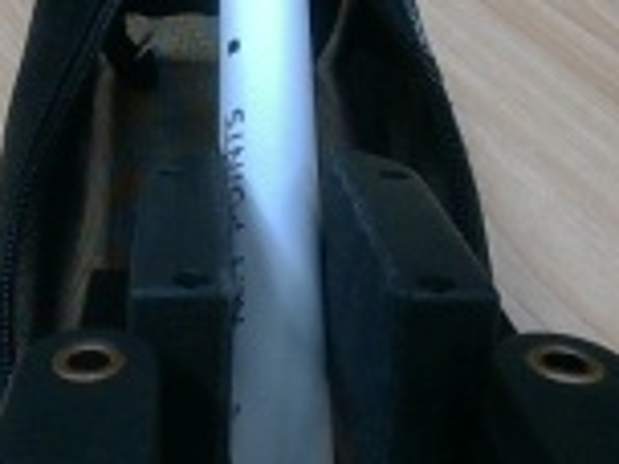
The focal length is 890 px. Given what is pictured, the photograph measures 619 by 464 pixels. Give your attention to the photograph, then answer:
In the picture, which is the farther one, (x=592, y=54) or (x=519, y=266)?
(x=592, y=54)

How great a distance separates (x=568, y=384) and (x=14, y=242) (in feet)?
0.265

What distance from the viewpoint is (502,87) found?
0.789 ft

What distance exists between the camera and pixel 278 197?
0.105m

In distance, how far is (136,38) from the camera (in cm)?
22.3

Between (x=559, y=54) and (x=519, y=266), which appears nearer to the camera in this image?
(x=519, y=266)

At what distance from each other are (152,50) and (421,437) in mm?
169

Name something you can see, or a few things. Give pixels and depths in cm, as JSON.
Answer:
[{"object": "long black fabric zip case", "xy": [87, 46], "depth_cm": 13.9}]

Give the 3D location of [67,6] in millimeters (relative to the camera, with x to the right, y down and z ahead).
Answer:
(-43, -40, 152)

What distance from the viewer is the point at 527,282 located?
212 millimetres

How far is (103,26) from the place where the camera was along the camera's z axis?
0.141 meters

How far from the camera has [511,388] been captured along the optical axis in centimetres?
7.3

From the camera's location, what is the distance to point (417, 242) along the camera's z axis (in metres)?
0.085

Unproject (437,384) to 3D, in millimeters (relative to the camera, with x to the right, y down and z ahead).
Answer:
(11, 13, 80)

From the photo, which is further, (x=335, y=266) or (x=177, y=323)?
(x=335, y=266)

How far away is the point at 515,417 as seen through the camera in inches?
2.80

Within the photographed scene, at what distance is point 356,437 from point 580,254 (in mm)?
141

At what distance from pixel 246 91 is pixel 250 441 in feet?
0.147
